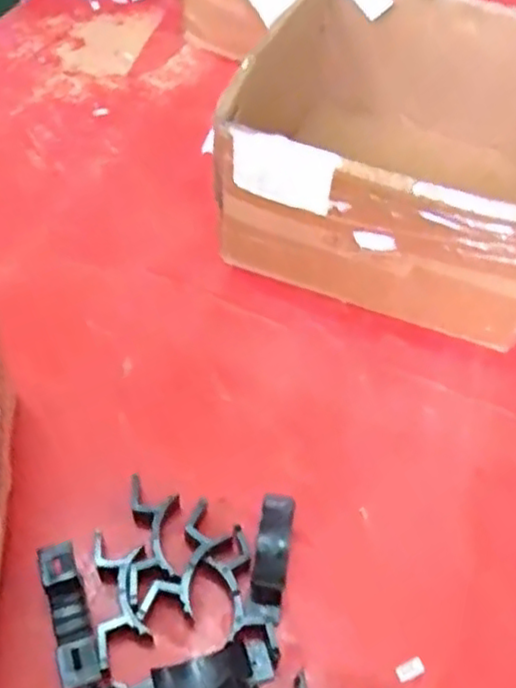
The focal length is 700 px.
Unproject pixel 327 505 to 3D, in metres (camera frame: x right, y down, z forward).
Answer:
(0.058, 0.136, 0.583)

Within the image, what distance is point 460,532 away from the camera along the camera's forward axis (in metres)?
0.572

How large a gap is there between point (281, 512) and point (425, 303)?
25.6 cm

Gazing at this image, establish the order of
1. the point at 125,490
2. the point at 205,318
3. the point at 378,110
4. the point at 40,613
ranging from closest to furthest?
the point at 40,613, the point at 125,490, the point at 205,318, the point at 378,110

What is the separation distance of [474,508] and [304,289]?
10.93 inches

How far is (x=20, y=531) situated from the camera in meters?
0.553

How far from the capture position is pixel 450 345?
677mm

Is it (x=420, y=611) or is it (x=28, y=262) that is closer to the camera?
(x=420, y=611)

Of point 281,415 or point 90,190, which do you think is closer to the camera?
point 281,415

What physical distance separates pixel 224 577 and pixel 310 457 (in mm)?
137

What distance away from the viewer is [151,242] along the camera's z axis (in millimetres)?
751

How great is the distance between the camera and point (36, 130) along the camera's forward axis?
87.7cm

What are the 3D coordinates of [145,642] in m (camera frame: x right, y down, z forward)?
(-0.082, 0.218, 0.506)

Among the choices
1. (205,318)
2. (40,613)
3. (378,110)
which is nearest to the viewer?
(40,613)

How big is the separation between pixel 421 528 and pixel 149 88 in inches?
26.80

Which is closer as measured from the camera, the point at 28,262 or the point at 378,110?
the point at 28,262

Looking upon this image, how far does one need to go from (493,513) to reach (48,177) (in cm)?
60.9

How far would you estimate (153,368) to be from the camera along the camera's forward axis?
2.128ft

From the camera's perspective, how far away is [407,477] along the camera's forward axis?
595 millimetres

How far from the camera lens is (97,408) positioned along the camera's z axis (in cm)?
61.4

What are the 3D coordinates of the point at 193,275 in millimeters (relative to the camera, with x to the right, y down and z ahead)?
(-68, -72, 736)

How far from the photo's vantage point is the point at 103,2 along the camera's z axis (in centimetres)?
106.8

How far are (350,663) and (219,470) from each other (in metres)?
0.187
